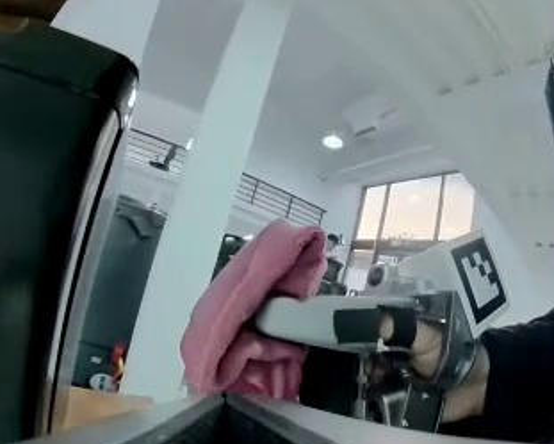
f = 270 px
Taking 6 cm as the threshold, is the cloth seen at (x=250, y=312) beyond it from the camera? yes
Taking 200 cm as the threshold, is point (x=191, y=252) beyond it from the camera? no
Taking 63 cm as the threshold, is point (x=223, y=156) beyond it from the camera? yes
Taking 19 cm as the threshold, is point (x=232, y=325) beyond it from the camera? no
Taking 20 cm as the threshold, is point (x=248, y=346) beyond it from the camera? no
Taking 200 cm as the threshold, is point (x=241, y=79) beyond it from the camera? no
